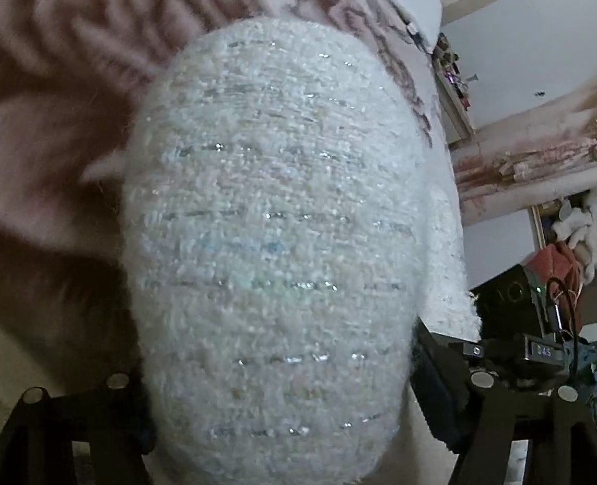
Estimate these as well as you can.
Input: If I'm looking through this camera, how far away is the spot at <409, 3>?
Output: Around 36.8 inches.
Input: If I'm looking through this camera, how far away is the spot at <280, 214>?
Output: Around 3.2 inches.
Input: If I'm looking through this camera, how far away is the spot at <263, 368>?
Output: Around 3.1 inches.
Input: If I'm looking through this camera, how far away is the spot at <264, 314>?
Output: Around 3.1 inches.
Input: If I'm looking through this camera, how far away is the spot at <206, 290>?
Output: Around 3.1 inches.
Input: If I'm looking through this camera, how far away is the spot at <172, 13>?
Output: Around 8.2 inches.
